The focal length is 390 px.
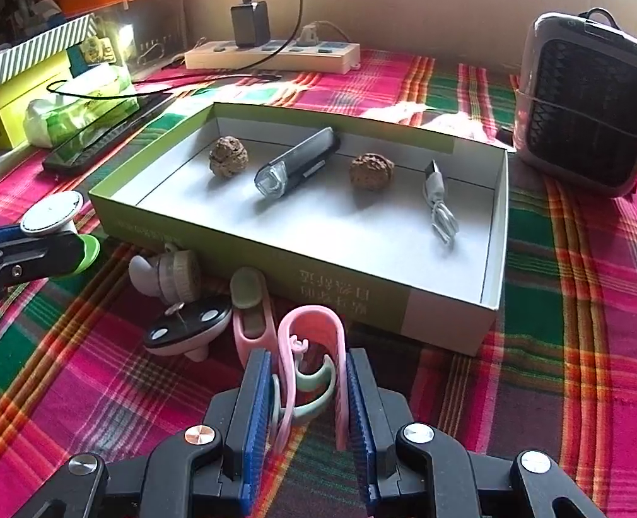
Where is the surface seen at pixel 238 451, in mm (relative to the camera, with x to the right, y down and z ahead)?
(-16, 39, 70)

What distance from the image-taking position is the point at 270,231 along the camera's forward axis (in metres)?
0.236

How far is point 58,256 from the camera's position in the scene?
5.65 inches

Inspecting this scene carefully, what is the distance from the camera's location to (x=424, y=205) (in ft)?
0.813

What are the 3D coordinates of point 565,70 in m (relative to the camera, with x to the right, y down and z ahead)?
(0.180, -0.136, 0.215)

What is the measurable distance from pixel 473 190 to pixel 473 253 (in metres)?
0.064

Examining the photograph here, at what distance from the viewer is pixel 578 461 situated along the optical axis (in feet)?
0.414

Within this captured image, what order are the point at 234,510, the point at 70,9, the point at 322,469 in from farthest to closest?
the point at 70,9 > the point at 322,469 > the point at 234,510

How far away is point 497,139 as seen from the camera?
0.319m

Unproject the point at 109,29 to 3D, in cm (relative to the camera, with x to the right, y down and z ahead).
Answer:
(-34.1, -38.3, 49.2)

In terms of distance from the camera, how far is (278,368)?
0.385ft

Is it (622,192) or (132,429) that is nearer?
(132,429)

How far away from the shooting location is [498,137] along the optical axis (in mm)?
320

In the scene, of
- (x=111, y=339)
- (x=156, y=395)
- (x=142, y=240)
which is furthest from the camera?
(x=142, y=240)

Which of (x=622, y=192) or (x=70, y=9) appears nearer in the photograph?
(x=622, y=192)

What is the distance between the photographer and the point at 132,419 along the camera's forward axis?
152 millimetres

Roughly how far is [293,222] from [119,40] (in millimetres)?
523

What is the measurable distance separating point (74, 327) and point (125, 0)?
0.539 m

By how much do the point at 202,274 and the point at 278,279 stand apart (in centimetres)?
5.3

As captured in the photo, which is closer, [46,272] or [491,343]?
[46,272]

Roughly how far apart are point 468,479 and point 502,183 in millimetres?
197

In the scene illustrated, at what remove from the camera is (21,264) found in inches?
4.86

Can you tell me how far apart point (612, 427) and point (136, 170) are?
1.078ft
